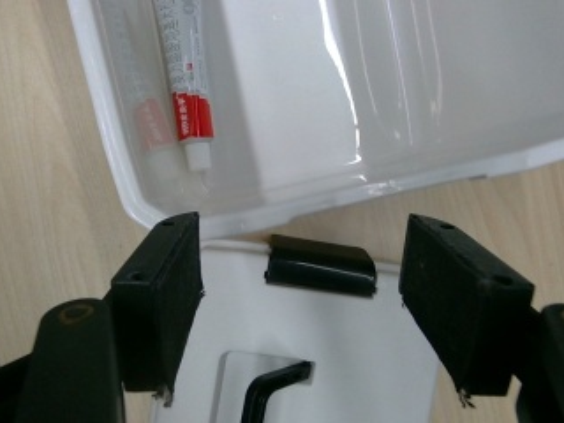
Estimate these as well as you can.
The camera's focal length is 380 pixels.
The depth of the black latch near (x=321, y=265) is 9 inches.
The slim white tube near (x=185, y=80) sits 9 inches from the camera.
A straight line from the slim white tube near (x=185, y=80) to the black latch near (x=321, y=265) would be 5 inches long.
